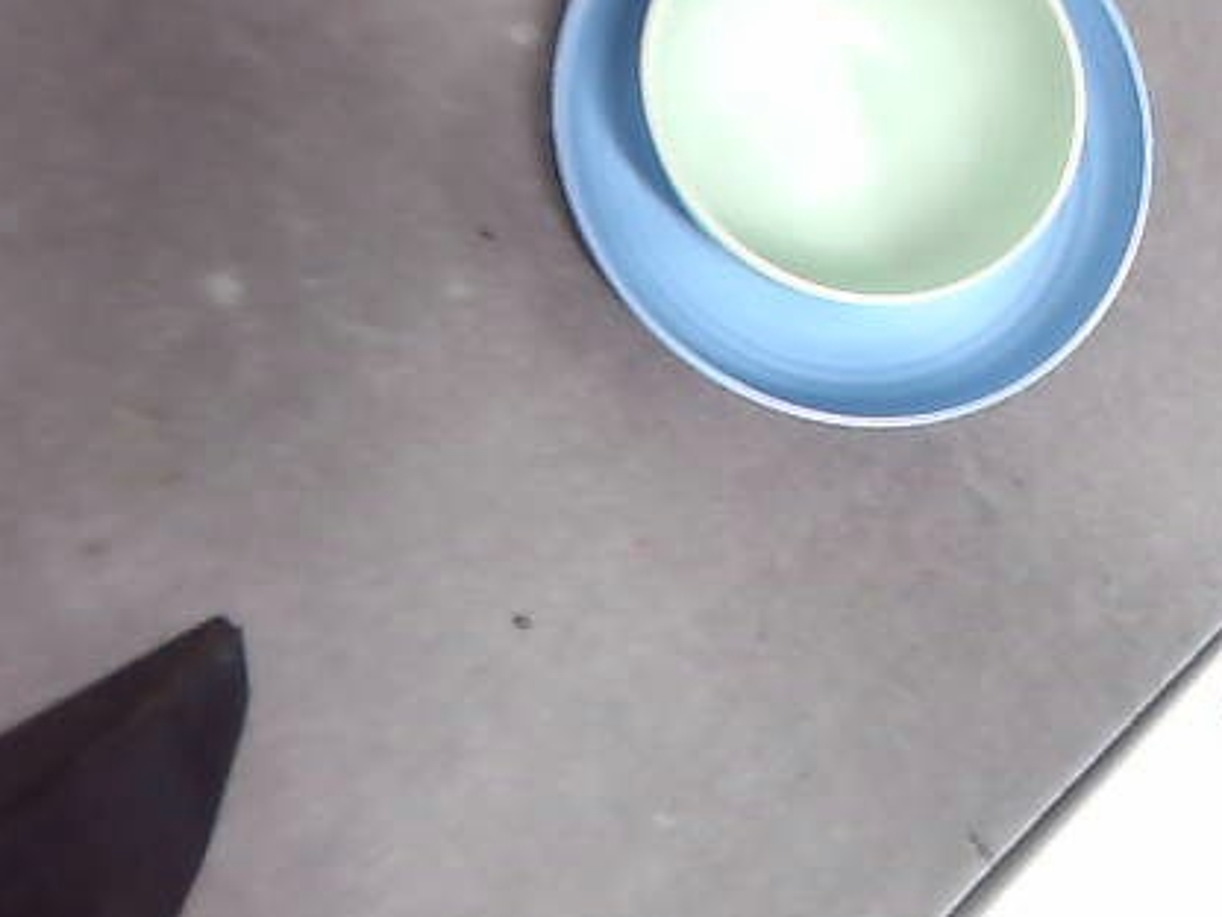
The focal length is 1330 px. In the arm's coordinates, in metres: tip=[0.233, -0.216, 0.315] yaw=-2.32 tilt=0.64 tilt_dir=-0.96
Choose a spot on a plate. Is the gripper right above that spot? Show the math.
Plate: at (818, 357)
Where the gripper would land: (600, 680)
Offset right in the image ≈ 0.068 m
Offset up in the image ≈ 0.100 m
Image right, in the arm's axes = (cos(yaw), sin(yaw)) = (cos(-2.32), sin(-2.32)) = (-0.681, -0.732)
Image up, in the arm's axes = (-sin(yaw), cos(yaw)) = (0.732, -0.681)
Move = offset right * image right + offset up * image up = 0.068 * (-0.681, -0.732) + 0.100 * (0.732, -0.681) = (0.027, -0.118) m
New position = tip + move = (0.233, -0.216) + (0.027, -0.118) = (0.260, -0.334) m
Length of the move = sqrt(0.027^2 + (-0.118)^2) = 0.121 m
Lined up (within 0.02 m)? 0.121 >= 0.02, so no
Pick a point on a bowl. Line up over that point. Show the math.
Bowl: at (856, 54)
Where the gripper would land: (600, 680)
Offset right in the image ≈ 0.082 m
Offset up in the image ≈ 0.206 m
Image right, in the arm's axes = (cos(yaw), sin(yaw)) = (cos(-2.32), sin(-2.32)) = (-0.681, -0.732)
Image up, in the arm's axes = (-sin(yaw), cos(yaw)) = (0.732, -0.681)
Move = offset right * image right + offset up * image up = 0.082 * (-0.681, -0.732) + 0.206 * (0.732, -0.681) = (0.095, -0.200) m
New position = tip + move = (0.233, -0.216) + (0.095, -0.200) = (0.328, -0.416) m
Length of the move = sqrt(0.095^2 + (-0.200)^2) = 0.221 m
Lined up before moving (within 0.02 m)? 0.221 >= 0.02, so no
